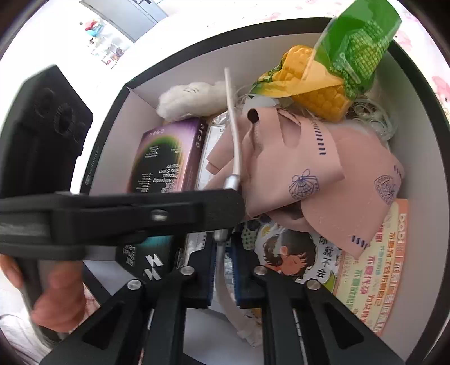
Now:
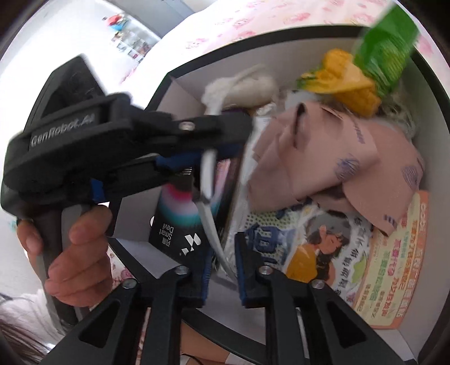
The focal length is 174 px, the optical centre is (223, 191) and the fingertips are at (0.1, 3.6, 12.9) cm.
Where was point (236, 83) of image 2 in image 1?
[191, 91]
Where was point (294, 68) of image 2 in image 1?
[253, 69]
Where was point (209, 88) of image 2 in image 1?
[164, 98]
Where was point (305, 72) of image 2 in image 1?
[263, 74]
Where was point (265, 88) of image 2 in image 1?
[221, 95]
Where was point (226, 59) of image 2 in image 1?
[181, 65]
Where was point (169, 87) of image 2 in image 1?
[126, 98]
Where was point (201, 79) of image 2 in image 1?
[156, 88]
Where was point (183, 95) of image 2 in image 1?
[140, 103]
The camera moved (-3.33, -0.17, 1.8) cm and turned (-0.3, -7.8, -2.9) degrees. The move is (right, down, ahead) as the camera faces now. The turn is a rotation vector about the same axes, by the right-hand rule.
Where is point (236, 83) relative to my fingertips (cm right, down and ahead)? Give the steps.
In image 1: (191, 91)
Lens distortion: too large to triangulate
Depth by eye: about 18.1 cm
Right of the camera: about 1.7 cm
Down from the camera: about -13.2 cm
Offset = (right, down, depth) - fingertips = (1.7, -13.2, 18.1) - (0.1, 3.6, 12.9) = (1.6, -16.8, 5.2) cm
Between the fingers? no
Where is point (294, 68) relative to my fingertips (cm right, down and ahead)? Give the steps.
In image 1: (253, 69)
Lens distortion: too large to triangulate
Depth by eye: about 15.1 cm
Right of the camera: about 8.2 cm
Down from the camera: about -14.3 cm
Offset = (right, down, depth) - fingertips = (8.2, -14.3, 15.1) - (0.1, 3.6, 12.9) = (8.1, -17.9, 2.2) cm
Between the fingers? no
